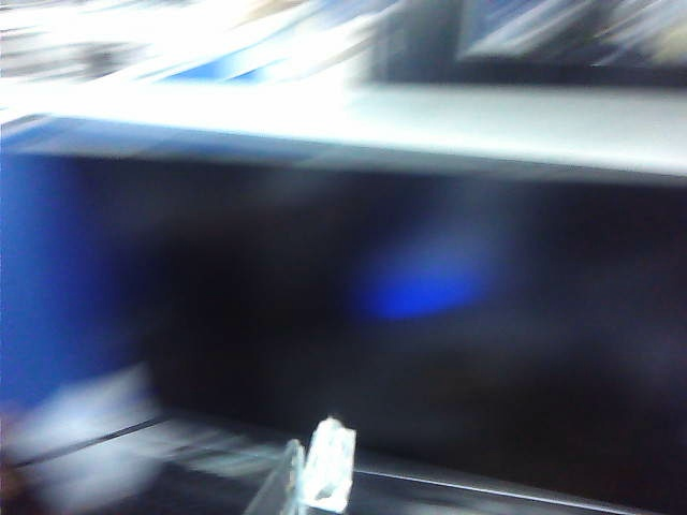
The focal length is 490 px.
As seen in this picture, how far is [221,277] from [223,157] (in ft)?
0.40

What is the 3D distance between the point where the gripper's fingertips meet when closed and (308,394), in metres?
0.44

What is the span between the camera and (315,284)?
441 millimetres

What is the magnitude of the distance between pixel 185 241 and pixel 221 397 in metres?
0.20

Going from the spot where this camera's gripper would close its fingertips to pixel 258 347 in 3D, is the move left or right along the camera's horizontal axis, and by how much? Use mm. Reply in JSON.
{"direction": "left", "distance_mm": 85}

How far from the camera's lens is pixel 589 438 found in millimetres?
447

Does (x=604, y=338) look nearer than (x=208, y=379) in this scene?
Yes

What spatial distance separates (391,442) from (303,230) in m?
0.26

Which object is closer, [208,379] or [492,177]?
[492,177]

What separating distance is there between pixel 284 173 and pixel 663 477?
0.43 meters

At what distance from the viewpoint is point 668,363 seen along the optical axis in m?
0.38

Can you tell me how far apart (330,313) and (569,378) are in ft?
0.70

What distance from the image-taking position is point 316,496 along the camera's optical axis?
0.08 meters

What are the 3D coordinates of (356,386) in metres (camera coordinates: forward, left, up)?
(0.497, -0.007, -0.133)

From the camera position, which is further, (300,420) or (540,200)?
(300,420)

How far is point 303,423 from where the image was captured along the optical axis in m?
0.54

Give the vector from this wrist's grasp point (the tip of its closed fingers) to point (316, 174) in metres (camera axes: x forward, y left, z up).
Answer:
(0.287, 0.017, 0.101)

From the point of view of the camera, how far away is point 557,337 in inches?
15.60

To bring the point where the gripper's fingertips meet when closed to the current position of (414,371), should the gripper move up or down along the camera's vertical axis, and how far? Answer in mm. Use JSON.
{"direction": "down", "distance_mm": 73}

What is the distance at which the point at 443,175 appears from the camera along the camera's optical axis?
0.35m

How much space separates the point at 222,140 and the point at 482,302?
0.821ft

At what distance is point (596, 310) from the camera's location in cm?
37.2

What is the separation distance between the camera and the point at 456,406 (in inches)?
18.69

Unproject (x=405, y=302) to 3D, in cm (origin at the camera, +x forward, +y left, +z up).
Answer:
(42.4, -4.8, -4.0)

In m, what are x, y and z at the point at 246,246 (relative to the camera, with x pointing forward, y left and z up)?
(0.439, 0.093, 0.009)
